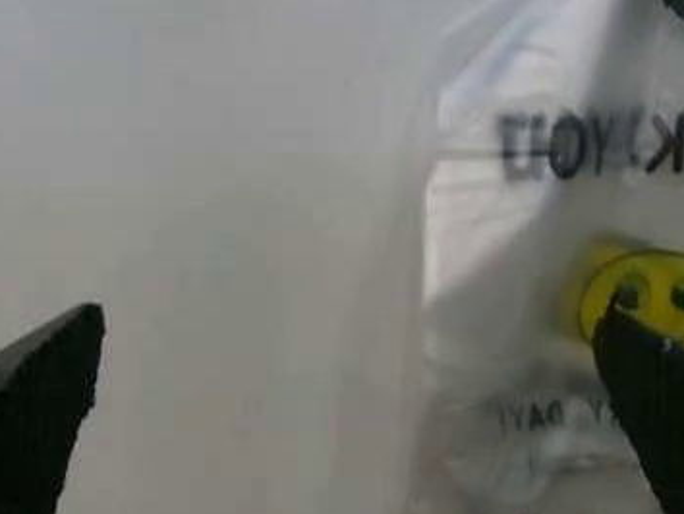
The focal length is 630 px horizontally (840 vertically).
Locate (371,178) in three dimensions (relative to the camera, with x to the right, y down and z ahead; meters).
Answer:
(0.020, -0.039, 0.438)

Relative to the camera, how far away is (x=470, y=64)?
1.406 feet

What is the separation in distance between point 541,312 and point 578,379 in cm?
4.6

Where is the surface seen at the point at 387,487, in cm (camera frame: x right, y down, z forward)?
(3.5, 13.7, 49.1)

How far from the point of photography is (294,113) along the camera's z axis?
420 mm

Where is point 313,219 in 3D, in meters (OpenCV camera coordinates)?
(-0.020, -0.019, 0.437)

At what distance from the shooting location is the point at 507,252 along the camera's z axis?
415 mm

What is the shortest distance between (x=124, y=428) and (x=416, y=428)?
21.4 cm

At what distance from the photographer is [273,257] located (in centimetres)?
43.9

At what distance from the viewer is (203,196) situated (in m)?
0.422

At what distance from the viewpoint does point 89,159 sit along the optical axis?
1.331ft

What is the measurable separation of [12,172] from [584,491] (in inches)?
16.65

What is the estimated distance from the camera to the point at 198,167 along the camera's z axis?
0.418 m

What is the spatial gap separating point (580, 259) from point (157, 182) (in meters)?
0.290

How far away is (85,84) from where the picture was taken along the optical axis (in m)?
0.396

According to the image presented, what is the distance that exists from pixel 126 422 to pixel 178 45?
0.675 feet

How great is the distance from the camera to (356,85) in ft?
1.388

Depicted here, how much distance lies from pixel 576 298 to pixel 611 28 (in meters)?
0.132
